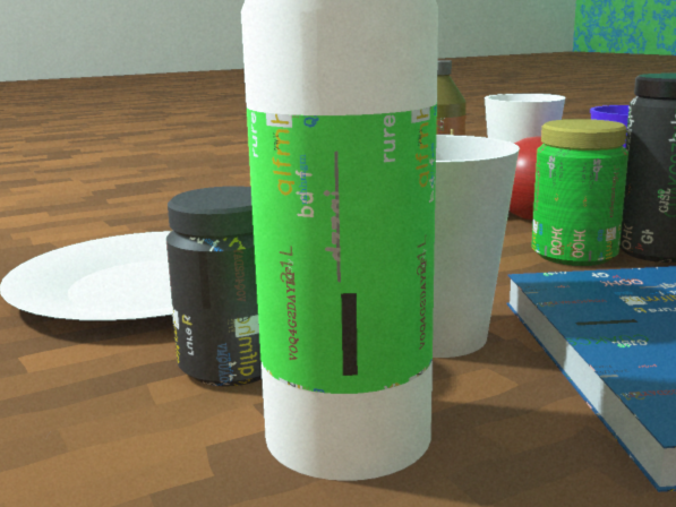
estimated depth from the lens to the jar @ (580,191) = 55 cm
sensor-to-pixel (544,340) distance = 43 cm
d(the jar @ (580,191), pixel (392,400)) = 30 cm
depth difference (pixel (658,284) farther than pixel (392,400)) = 16 cm
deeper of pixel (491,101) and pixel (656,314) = pixel (491,101)
